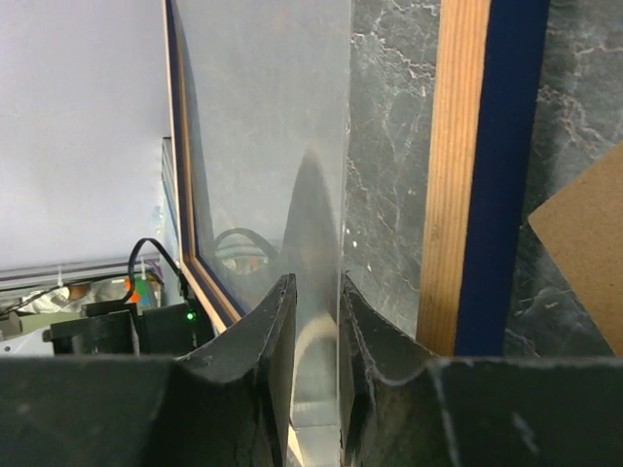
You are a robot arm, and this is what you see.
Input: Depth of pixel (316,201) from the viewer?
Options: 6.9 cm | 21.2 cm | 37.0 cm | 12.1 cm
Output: 21.2 cm
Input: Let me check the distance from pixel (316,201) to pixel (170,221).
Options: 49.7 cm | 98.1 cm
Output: 49.7 cm
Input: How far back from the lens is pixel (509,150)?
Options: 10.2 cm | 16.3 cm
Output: 10.2 cm
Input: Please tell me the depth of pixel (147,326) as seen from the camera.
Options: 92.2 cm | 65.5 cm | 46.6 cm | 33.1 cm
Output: 46.6 cm
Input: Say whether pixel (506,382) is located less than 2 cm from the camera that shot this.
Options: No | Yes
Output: No
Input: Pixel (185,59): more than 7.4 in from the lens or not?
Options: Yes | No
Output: Yes
